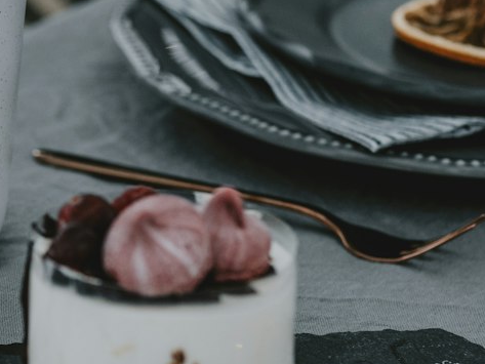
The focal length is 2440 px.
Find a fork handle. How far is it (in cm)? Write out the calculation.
Position in the image: (167, 180)
Endpoints: (32, 153), (336, 227)
Size in pixels = √((336 - 32)² + (227 - 153)²) = 313 px
True size ≈ 9.3 cm
Depth = focal length × true size / size in pixels = 2440 × 9.3 / 313 = 72.5 cm
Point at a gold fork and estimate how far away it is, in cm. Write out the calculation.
Position in the image: (340, 228)
Endpoints: (32, 154), (475, 228)
Size in pixels = √((475 - 32)² + (228 - 154)²) = 449 px
True size ≈ 12.5 cm
Depth = focal length × true size / size in pixels = 2440 × 12.5 / 449 = 67.9 cm
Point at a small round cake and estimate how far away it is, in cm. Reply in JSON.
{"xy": [162, 354], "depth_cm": 53.8}
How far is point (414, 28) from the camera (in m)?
0.782
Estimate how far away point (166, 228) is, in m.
0.540
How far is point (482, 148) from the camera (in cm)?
71.0
